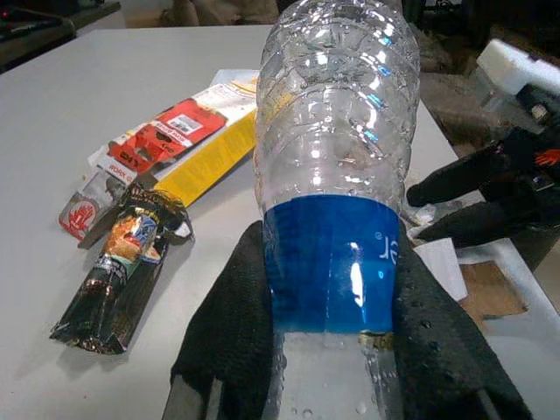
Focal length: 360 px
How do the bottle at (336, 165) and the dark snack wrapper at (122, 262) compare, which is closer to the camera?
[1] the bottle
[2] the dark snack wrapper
1
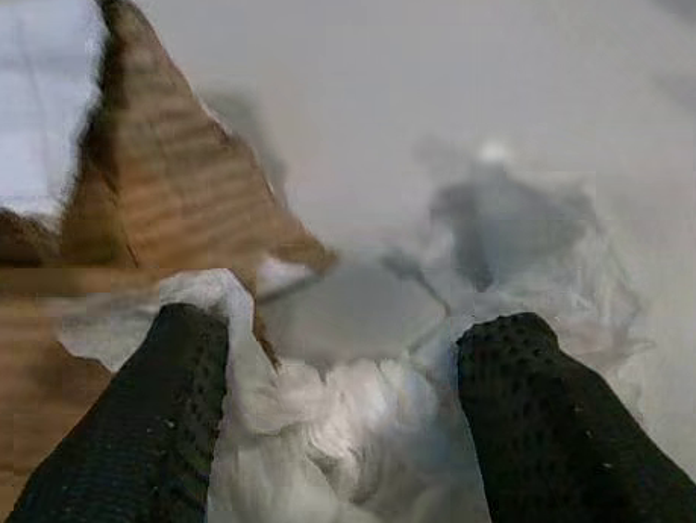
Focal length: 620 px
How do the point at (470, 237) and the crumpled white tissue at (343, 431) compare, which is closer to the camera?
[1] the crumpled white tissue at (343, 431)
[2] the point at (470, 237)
1
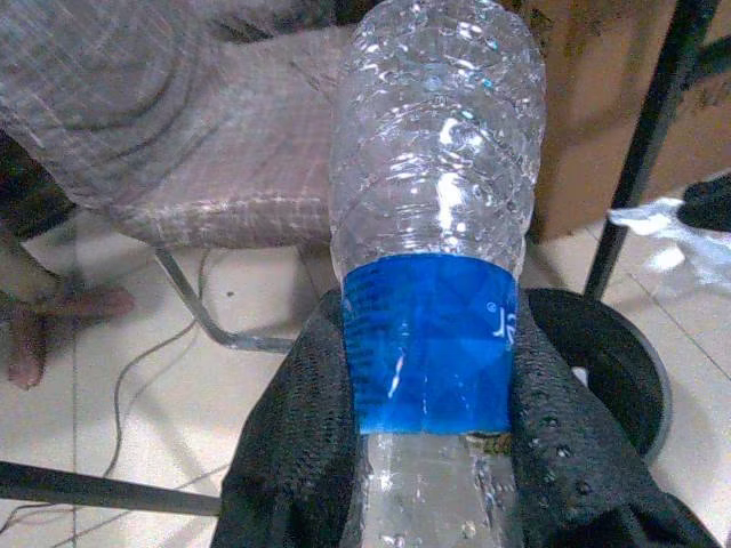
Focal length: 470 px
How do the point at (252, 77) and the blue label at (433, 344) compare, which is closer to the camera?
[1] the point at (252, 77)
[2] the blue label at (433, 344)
2
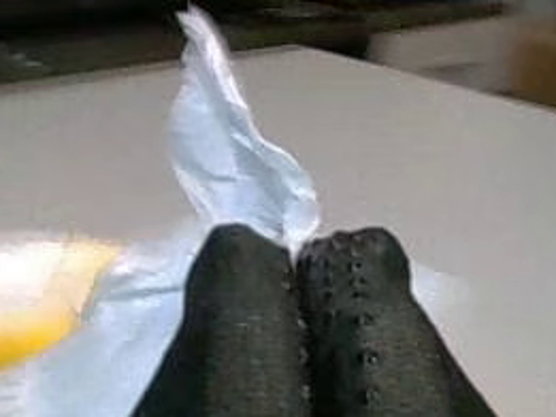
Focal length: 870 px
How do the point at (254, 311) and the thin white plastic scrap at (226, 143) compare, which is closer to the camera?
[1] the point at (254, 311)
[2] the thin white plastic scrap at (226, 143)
1
